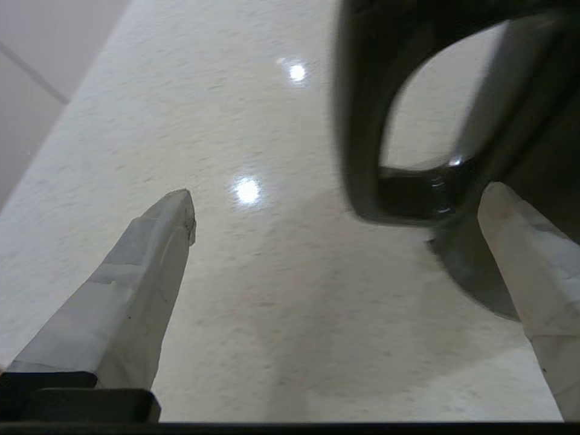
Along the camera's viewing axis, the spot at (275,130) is 33.6 centimeters out.
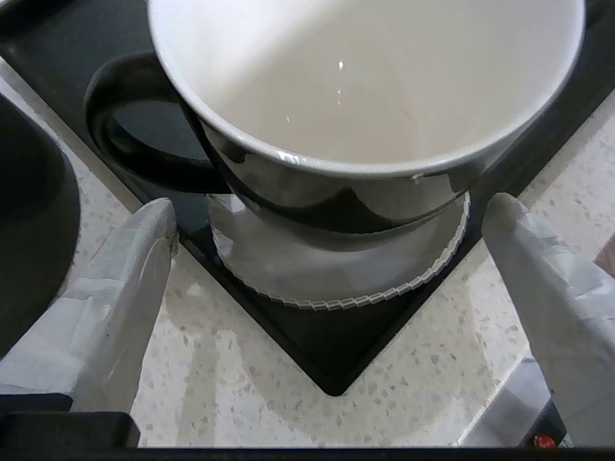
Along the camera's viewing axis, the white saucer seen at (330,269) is 16.6 centimeters out.
